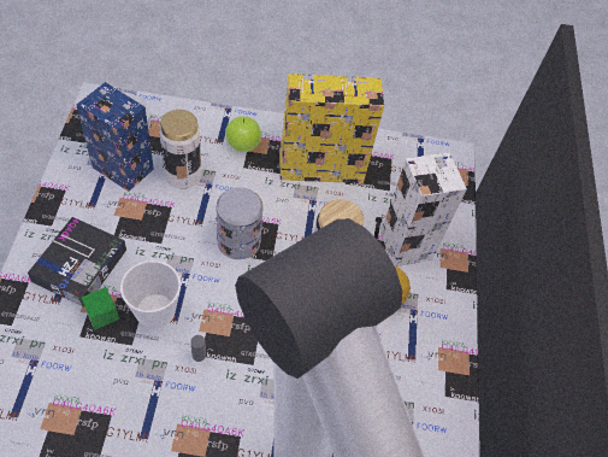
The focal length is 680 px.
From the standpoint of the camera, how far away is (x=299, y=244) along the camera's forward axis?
51.2 centimetres

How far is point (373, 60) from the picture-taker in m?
2.48

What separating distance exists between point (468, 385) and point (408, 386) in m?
0.10

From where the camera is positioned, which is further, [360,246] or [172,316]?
[172,316]

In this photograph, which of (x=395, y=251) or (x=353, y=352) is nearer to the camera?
(x=353, y=352)

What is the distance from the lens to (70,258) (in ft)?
3.53

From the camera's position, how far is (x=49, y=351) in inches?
40.12

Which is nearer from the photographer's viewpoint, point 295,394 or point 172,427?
point 295,394

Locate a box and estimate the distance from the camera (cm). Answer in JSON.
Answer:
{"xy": [330, 127], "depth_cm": 113.4}

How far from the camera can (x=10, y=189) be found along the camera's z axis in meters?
2.02

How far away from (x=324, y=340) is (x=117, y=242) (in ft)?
2.31

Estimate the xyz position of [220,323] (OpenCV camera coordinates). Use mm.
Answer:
(-132, 151, 1074)

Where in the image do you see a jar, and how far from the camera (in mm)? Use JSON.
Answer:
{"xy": [181, 148], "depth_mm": 1120}

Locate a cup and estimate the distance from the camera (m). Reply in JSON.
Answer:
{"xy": [152, 292], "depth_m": 1.081}

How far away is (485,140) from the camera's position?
2.31 metres

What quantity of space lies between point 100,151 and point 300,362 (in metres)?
0.79

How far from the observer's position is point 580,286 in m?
0.87

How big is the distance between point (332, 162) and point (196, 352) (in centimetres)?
42.0

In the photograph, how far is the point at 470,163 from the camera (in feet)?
4.31

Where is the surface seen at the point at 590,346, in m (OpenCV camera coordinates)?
(0.341, 0.141, 0.818)
